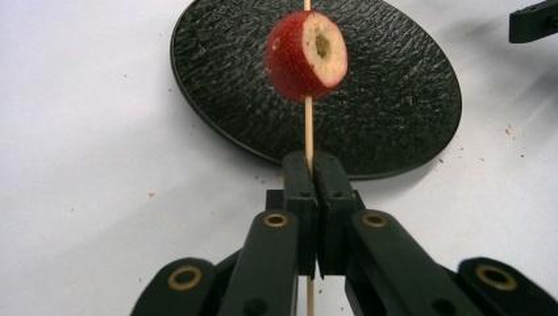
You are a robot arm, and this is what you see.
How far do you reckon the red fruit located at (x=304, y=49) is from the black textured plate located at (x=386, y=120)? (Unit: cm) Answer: 12
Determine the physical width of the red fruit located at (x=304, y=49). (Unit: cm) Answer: 3
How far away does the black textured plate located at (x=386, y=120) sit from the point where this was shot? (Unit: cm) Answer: 19
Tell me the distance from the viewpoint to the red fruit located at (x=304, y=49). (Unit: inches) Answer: 3
